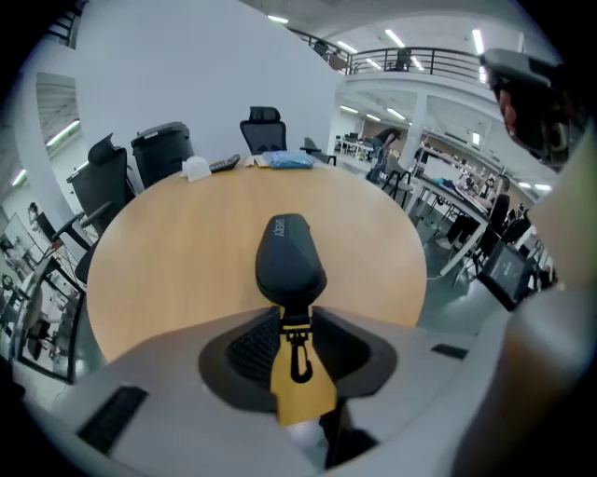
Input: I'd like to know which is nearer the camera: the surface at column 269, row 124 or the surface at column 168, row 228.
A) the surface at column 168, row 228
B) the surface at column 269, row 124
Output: A
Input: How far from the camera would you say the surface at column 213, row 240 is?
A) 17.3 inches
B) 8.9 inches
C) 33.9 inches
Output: B
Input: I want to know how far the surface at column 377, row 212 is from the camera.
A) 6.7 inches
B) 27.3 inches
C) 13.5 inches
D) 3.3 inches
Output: C
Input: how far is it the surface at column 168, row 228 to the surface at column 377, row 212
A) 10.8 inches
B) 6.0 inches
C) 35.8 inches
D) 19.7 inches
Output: D
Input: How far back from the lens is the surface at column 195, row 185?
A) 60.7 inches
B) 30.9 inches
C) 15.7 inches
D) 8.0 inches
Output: C
